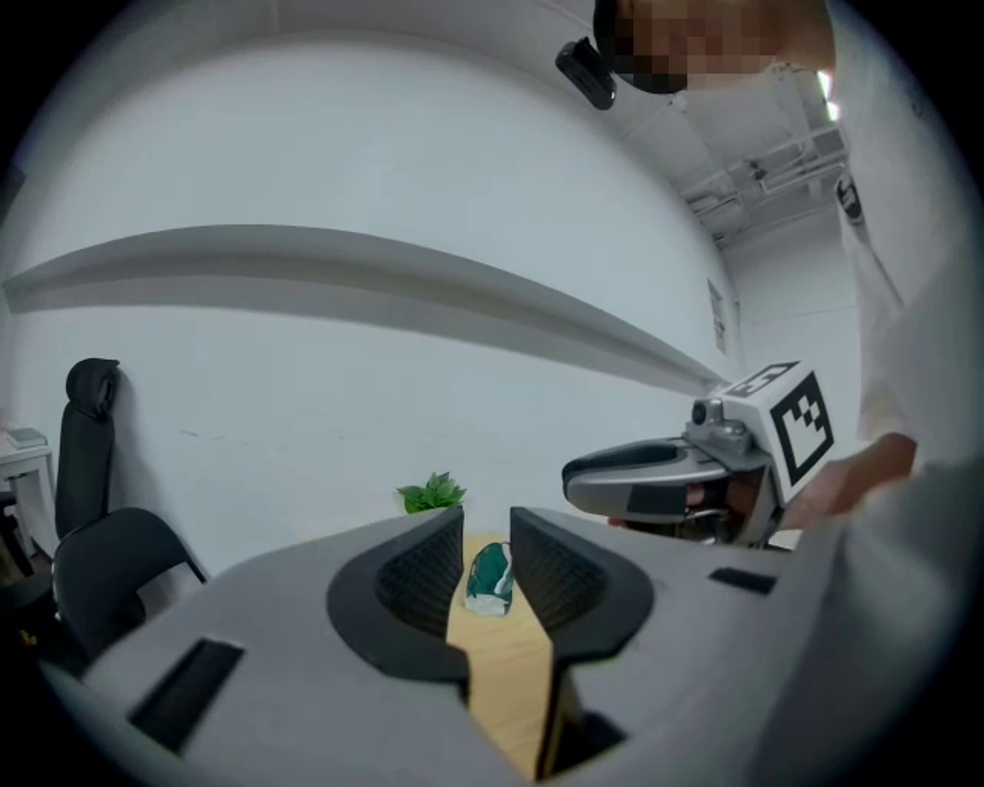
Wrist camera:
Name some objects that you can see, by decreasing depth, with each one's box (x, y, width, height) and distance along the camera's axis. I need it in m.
1. green potted plant: [397, 472, 69, 41], 0.611 m
2. green and white object: [464, 543, 50, 73], 0.398 m

